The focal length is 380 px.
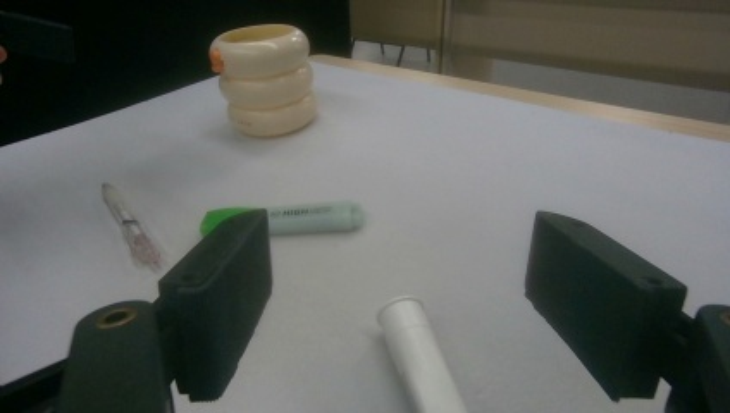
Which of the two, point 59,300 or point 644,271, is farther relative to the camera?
point 59,300

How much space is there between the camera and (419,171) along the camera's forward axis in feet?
1.123

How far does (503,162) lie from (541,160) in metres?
0.035

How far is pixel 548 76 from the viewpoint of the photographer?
1.945 meters

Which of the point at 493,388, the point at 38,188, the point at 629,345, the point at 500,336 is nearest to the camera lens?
the point at 629,345

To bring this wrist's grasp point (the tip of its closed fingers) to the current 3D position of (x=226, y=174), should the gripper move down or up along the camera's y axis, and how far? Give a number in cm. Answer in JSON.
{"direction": "up", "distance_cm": 3.7}

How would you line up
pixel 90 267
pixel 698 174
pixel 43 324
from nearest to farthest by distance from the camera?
pixel 43 324
pixel 90 267
pixel 698 174

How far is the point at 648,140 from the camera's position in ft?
1.198

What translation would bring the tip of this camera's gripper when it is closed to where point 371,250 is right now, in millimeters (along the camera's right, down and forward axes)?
(-4, 24, 153)

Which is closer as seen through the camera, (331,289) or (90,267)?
(331,289)

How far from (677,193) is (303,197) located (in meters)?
0.302

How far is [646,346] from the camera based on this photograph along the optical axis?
61 mm

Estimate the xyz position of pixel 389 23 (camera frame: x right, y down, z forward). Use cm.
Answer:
(13.4, -96.4, 196.1)

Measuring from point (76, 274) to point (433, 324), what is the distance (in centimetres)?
24.8

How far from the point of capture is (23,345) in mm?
219

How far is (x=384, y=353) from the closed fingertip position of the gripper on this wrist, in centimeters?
11.5

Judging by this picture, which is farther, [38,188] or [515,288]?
[38,188]

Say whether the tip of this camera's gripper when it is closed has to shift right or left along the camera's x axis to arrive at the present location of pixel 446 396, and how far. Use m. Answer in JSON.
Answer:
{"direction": "right", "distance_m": 0.026}

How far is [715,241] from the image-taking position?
252mm

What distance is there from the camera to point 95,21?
0.665 meters

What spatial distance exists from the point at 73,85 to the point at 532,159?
0.766m

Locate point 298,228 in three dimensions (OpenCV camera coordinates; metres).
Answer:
(-0.049, 0.016, 0.279)

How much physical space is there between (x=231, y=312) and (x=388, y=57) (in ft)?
9.658

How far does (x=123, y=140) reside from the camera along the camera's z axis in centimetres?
43.1

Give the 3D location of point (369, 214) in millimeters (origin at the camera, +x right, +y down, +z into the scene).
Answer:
(4, 6, 298)

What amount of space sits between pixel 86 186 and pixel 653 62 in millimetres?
1770

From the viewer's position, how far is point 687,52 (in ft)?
4.294
